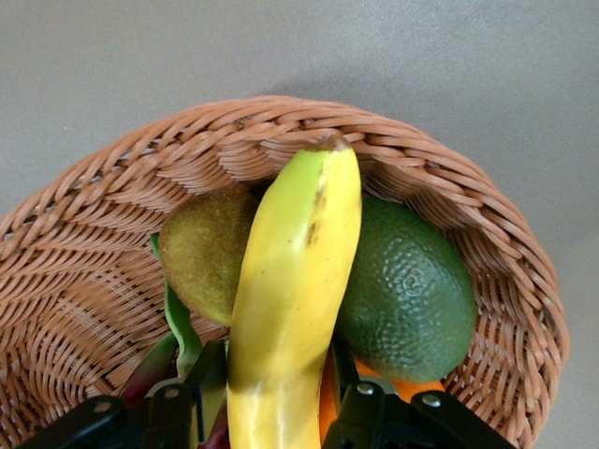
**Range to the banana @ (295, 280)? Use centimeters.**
It's about 12.0 centimeters away.

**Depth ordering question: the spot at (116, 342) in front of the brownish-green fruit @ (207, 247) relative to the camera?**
No.

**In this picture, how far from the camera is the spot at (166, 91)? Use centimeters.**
Close to 18.8 centimeters.

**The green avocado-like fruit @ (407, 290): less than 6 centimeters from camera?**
No.

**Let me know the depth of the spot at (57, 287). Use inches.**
About 8.0 inches from the camera.

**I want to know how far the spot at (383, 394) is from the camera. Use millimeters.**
Around 113 millimeters.

